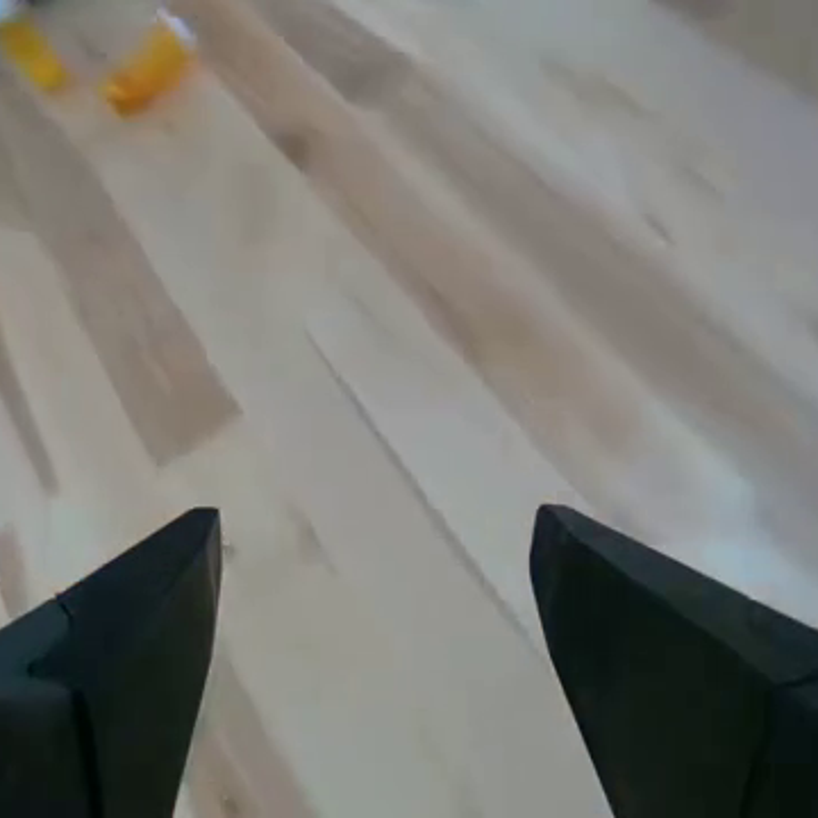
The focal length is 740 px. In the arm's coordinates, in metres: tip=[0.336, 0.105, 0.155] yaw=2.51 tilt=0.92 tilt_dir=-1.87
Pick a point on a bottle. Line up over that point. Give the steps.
Bottle: at (157, 64)
Spot straight below the gripper: (532, 685)
Offset right in the picture ~ -0.162 m
Offset up in the picture ~ 0.347 m
Picture right, in the arm's axes = (cos(yaw), sin(yaw)) = (cos(2.51), sin(2.51)) = (-0.807, 0.590)
Picture up, in the arm's axes = (-sin(yaw), cos(yaw)) = (-0.590, -0.807)
Move = offset right * picture right + offset up * picture up = -0.162 * (-0.807, 0.590) + 0.347 * (-0.590, -0.807) = (-0.074, -0.376) m
Goal = tip + move = (0.336, 0.105) + (-0.074, -0.376) = (0.262, -0.271) m
Distance to move = sqrt((-0.074)**2 + (-0.376)**2) = 0.383 m
Lined up already (within 0.02 m)? 0.383 >= 0.02, so no
